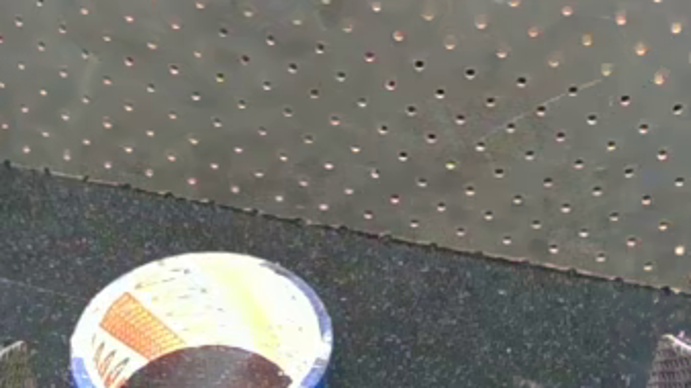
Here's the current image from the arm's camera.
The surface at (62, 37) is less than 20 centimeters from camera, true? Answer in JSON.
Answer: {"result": false}
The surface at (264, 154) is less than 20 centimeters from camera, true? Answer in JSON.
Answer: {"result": false}
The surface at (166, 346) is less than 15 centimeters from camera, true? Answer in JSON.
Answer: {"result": false}
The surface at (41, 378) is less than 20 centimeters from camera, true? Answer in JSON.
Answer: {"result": false}
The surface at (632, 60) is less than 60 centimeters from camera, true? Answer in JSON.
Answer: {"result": true}
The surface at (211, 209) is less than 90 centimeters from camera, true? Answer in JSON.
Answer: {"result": true}
